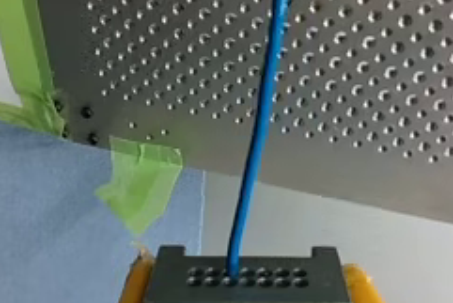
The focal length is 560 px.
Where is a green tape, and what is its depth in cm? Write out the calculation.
Position in the image: (145, 164)
Opposite edges: (127, 226), (148, 144)
Apparent size = √((148 - 127)² + (226 - 144)²) = 85 px
True size ≈ 8.1 cm
Depth = focal length · true size / apparent size = 560 · 8.1 / 85 = 53.4 cm
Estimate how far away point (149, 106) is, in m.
0.490
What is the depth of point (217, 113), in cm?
47.9
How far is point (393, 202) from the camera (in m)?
0.495
